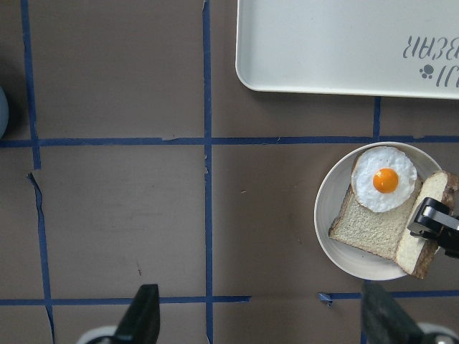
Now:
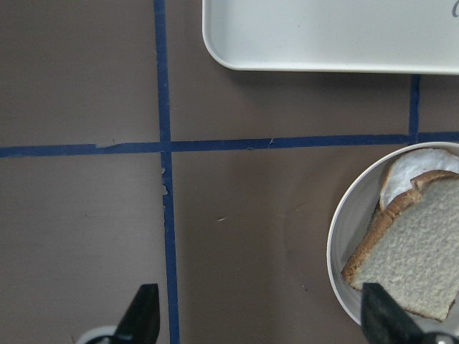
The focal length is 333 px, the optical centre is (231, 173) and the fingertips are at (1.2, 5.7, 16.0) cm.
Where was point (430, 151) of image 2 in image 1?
[385, 148]
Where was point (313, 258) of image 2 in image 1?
[306, 220]
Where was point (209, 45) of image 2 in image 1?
[239, 74]
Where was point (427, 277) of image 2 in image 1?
[380, 230]
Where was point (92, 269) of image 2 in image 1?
[155, 223]
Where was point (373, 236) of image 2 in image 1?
[346, 205]
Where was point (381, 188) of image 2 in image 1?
[352, 172]
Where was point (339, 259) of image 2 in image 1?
[323, 220]
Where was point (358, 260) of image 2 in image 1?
[337, 221]
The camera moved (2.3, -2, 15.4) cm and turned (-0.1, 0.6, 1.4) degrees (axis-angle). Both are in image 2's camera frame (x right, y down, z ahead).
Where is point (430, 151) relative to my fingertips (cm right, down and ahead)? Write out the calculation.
Same point in image 1: (385, 148)
Lens distortion: small
Without the rotation = (385, 148) rotated by (0.1, -0.6, -1.4) degrees = (380, 144)
Shift in x = 380 - 430 = -50 px
Pixels from centre = 380 - 231 = 149 px
Depth = (focal length * move right - pixels from centre * move ahead) / shift = (333 * 2.3 - 149 * 15.4) / (-50) = (765.9 - 2294.6) / (-50) = -1528.7 / (-50) = 30.6 cm
Right of the camera = (x - centre x) * depth / focal length = (430 - 231) * 30.6 / 333 = 18.3 cm
Down from the camera = (y - centre y) * depth / focal length = (151 - 173) * 30.6 / 333 = -2.0 cm
Offset = (right, down, depth) - fingertips = (18.3, -2.0, 30.6) - (1.2, 5.7, 16.0) = (17.1, -7.7, 14.6) cm
Between the fingers? no
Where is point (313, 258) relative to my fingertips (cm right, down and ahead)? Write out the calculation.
Same point in image 1: (306, 220)
Lens distortion: small
Without the rotation = (306, 220) rotated by (0.1, -0.6, -1.4) degrees = (303, 218)
Shift in y = 218 - 258 = -40 px
Pixels from centre = 218 - 173 = 45 px
Depth = (focal length * move down - pixels from centre * move ahead) / shift = (333 * (-2) - 45 * 15.4) / (-40) = (-666 - 693) / (-40) = -1359 / (-40) = 34.0 cm
Right of the camera = (x - centre x) * depth / focal length = (313 - 231) * 34.0 / 333 = 8.4 cm
Down from the camera = (y - centre y) * depth / focal length = (258 - 173) * 34.0 / 333 = 8.7 cm
Offset = (right, down, depth) - fingertips = (8.4, 8.7, 34.0) - (1.2, 5.7, 16.0) = (7.2, 3.0, 18.0) cm
Between the fingers? no
